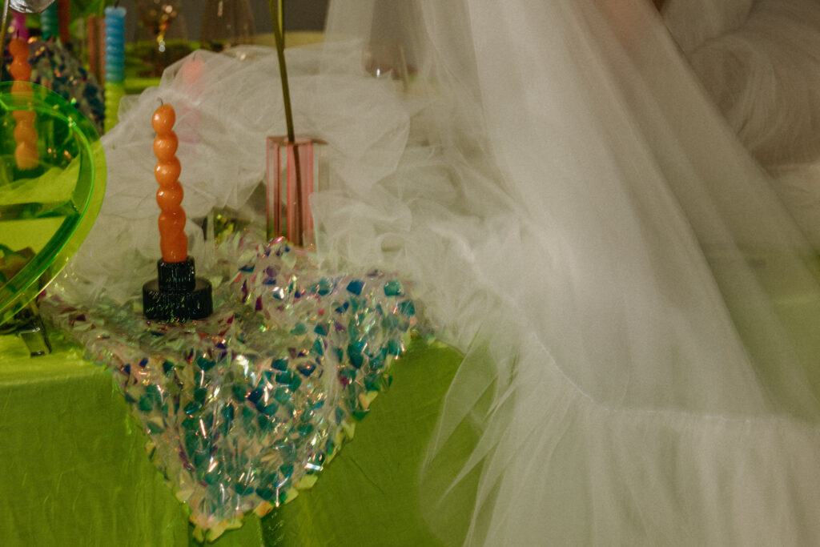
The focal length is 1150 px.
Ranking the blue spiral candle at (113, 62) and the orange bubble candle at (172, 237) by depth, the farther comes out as the blue spiral candle.
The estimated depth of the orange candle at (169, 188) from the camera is 1.3 m.
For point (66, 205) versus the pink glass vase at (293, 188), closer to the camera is point (66, 205).
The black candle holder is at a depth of 1.3 m.
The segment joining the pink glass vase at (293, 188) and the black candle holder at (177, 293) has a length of 0.2 m.
